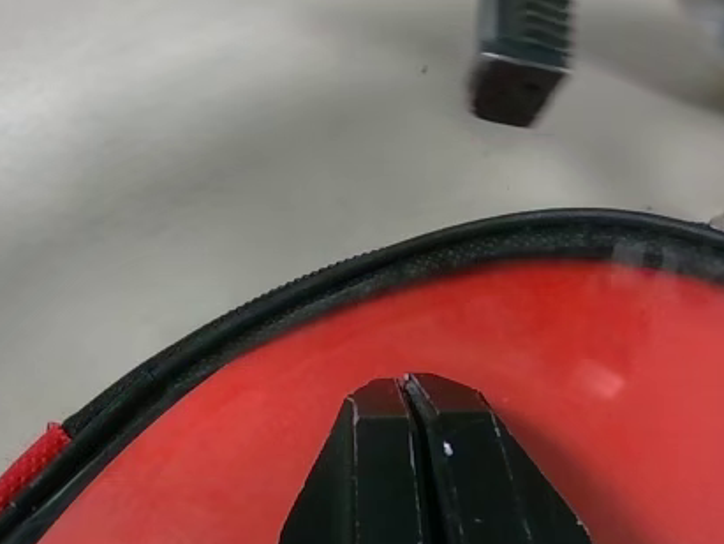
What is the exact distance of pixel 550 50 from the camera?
0.12m

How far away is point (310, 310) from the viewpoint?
0.12 metres

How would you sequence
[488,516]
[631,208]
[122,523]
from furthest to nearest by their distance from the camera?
[631,208], [122,523], [488,516]

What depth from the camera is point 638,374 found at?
0.11m

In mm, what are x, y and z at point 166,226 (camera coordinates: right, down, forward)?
(-45, -10, 159)

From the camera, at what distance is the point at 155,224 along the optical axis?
159 mm

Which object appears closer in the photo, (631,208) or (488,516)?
(488,516)

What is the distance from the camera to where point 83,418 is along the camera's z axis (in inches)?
4.07

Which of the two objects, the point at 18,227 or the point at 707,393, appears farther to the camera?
the point at 18,227

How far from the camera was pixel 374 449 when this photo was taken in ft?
0.25

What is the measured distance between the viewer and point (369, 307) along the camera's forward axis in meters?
0.12

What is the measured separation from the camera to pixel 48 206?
0.16m

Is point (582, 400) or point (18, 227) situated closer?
point (582, 400)

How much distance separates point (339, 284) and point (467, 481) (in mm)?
56

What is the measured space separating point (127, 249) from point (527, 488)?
0.11 meters

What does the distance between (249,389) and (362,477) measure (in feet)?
0.13

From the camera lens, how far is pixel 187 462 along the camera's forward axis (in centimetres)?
10.0

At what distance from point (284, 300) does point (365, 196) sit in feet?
0.17

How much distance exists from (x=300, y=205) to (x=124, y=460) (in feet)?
0.26

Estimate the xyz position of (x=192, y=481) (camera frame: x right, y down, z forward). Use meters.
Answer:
(-0.025, 0.031, 0.098)

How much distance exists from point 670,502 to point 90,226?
131mm

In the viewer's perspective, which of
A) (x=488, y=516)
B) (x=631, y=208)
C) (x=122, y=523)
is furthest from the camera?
(x=631, y=208)

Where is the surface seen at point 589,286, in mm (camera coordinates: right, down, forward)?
(38, 3, 118)
